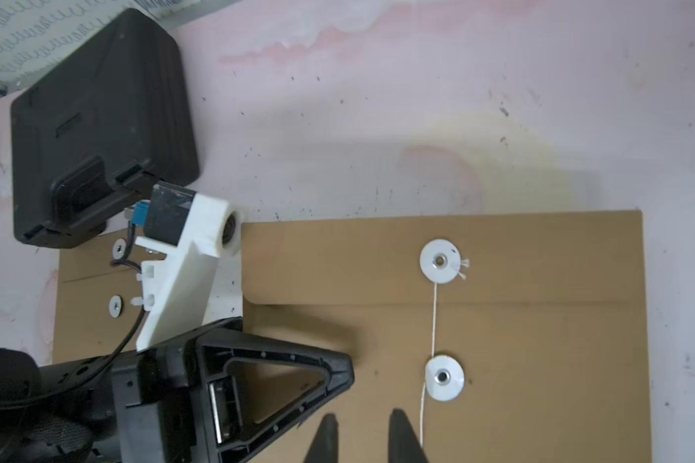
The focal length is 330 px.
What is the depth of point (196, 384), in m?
0.170
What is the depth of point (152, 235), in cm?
18.5
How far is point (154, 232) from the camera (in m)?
0.184
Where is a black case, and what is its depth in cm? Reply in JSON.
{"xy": [102, 123], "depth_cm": 34.8}
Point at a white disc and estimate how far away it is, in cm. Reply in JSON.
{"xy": [444, 377], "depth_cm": 19.9}
